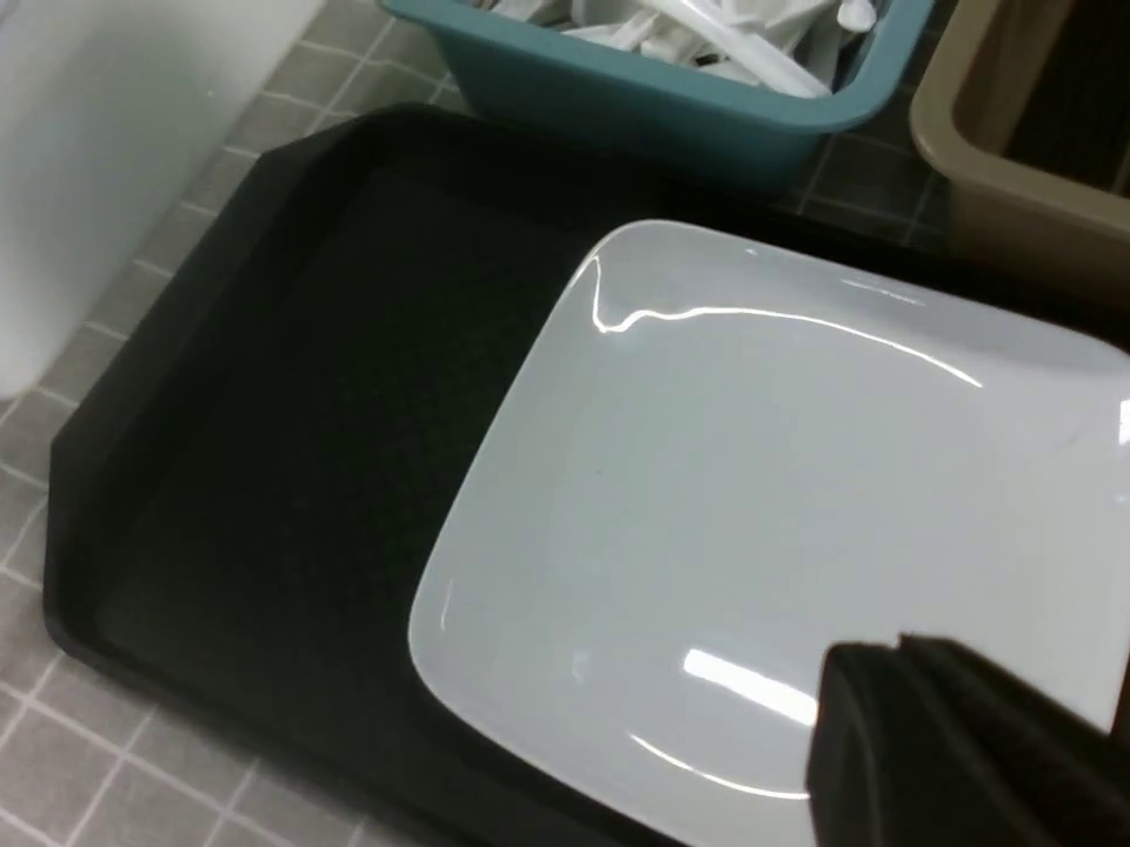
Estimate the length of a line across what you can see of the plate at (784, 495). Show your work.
Physical size: about 24.9 cm
Edges: (470, 469), (1128, 658)
Apparent size = sqrt((1128 - 470)^2 + (658 - 469)^2) = 685 px
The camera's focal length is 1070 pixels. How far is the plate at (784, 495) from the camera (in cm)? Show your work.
Depth = focal length * physical size / apparent size = 1070 * 24.9 / 685 = 38.9 cm
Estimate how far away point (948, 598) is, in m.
0.40
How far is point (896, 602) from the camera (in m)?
0.40
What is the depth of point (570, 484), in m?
0.44
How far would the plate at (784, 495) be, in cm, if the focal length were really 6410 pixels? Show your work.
Depth = focal length * physical size / apparent size = 6410 * 24.9 / 685 = 233.0 cm
